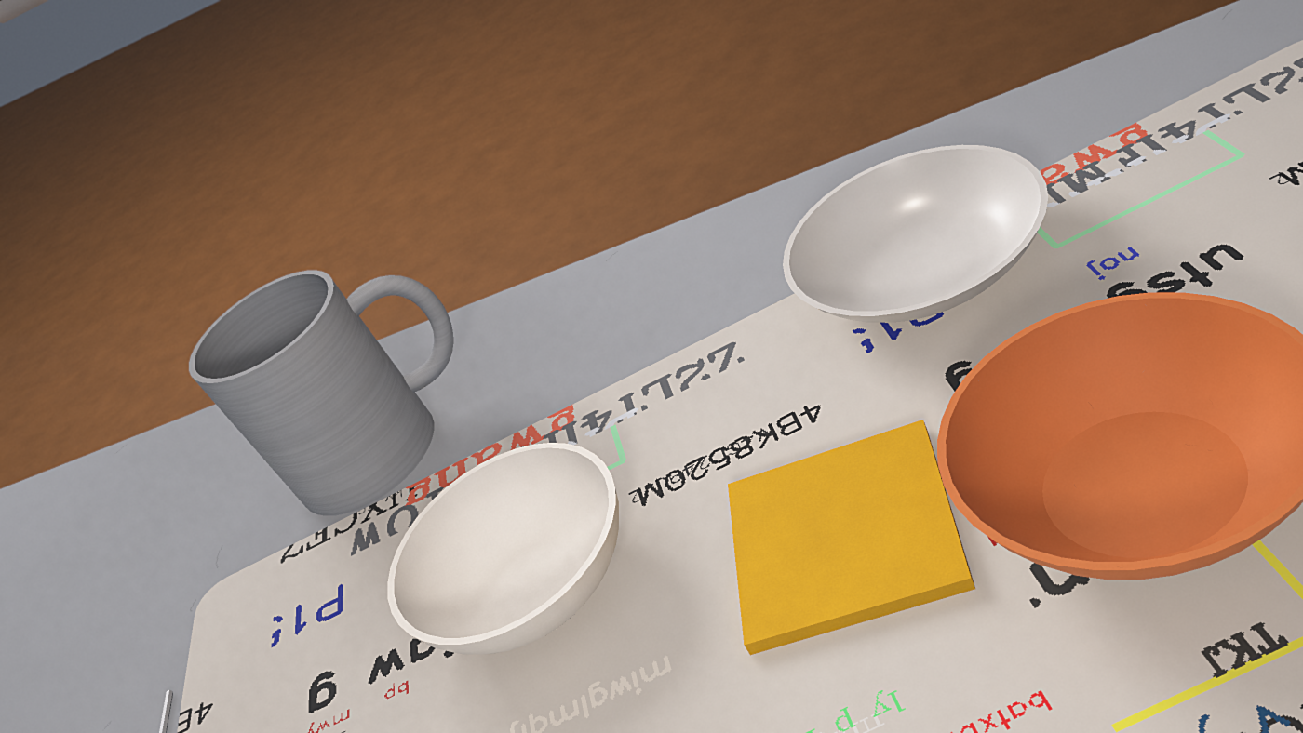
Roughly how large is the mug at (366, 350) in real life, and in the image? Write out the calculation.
Real size ≈ 11.2 cm
Edges: (255, 447), (433, 292)
Apparent size = √((433 - 255)² + (447 - 292)²) = 236 px
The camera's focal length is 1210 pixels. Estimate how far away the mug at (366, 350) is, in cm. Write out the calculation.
Distance from the camera = focal length · real size / apparent size = 1210 · 11.2 / 236 = 57.4 cm
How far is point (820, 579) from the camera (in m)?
0.430
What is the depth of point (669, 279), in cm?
63.0
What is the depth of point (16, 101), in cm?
506.9
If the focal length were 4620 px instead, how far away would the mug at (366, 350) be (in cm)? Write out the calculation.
Distance from the camera = focal length · real size / apparent size = 4620 · 11.2 / 236 = 219.3 cm
